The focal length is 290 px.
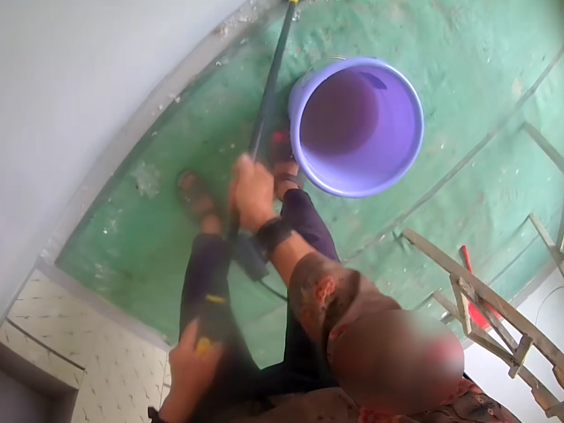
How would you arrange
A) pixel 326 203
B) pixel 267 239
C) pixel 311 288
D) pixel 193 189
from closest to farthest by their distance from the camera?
pixel 311 288 → pixel 267 239 → pixel 193 189 → pixel 326 203

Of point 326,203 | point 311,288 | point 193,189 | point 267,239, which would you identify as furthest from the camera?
point 326,203

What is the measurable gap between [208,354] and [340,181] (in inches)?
24.44

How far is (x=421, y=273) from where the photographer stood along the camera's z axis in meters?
1.394

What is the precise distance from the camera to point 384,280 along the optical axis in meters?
1.369

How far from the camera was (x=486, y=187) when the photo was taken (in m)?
1.114

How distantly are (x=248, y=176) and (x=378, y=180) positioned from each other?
44.5 cm

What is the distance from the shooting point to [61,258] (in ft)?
3.292

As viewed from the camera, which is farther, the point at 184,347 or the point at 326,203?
the point at 326,203

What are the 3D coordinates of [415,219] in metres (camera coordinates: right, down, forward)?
(0.605, 0.033, 1.191)

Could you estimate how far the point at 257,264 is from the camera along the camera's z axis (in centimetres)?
39.7

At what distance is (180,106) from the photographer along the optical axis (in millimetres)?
782

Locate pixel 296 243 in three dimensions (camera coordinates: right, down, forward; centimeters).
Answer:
(2.0, 4.3, 38.9)

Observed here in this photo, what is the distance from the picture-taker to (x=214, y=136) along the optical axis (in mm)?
844

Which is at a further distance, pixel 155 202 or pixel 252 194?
pixel 155 202

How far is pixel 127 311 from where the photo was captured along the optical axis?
1.240 m

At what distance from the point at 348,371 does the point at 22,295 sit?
129.6cm

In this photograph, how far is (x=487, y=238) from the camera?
1294 millimetres

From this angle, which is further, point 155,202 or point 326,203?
point 326,203

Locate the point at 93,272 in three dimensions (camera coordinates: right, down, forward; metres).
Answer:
(-0.855, 0.282, 1.084)

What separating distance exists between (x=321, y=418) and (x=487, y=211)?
1439 millimetres

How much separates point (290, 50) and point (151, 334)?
1.429m

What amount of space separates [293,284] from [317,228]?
1.003 feet
